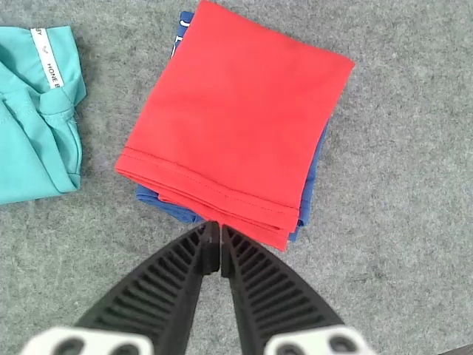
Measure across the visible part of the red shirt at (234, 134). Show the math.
Real span: about 15.9 cm
Edge pixels: (201, 217), (277, 33)
Apparent span = sqrt((277 - 201)^2 + (217 - 33)^2) = 199 px
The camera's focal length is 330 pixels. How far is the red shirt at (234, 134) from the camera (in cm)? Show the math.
Depth = focal length * real span / apparent span = 330 * 15.9 / 199 = 26.4 cm
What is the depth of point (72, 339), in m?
0.075
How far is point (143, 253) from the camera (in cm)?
28.3
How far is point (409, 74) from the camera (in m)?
0.346
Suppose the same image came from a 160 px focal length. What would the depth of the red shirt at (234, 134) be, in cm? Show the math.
Depth = focal length * real span / apparent span = 160 * 15.9 / 199 = 12.8 cm
